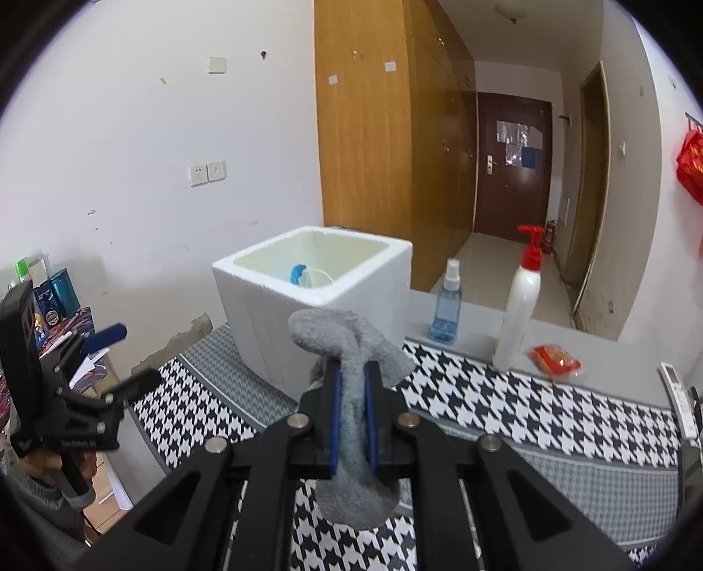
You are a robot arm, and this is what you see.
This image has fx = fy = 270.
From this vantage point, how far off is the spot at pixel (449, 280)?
Around 35.9 centimeters
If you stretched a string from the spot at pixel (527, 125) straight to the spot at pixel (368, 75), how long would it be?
Around 272.5 centimeters
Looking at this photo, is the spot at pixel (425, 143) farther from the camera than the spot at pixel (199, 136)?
Yes
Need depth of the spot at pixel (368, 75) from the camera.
Around 106.5 centimeters
